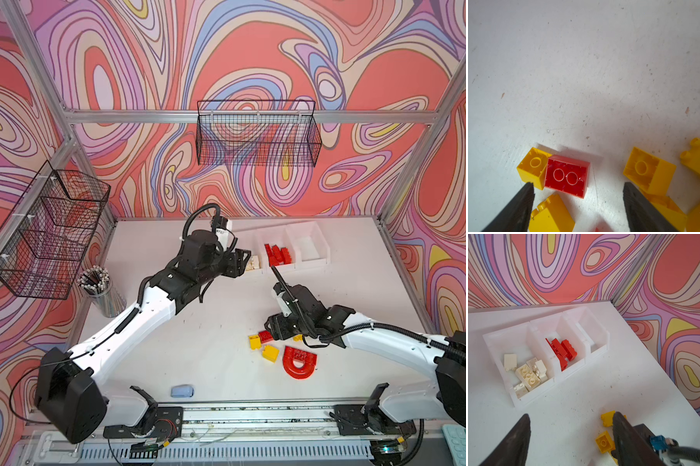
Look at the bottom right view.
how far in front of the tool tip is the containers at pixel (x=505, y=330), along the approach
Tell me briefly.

0.260 metres from the fingertips.

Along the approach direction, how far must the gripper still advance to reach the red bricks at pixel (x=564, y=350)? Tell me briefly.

0.304 metres from the fingertips.

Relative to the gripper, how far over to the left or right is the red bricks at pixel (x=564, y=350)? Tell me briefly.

About 0.014 metres left.

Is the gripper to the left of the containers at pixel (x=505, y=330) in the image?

no

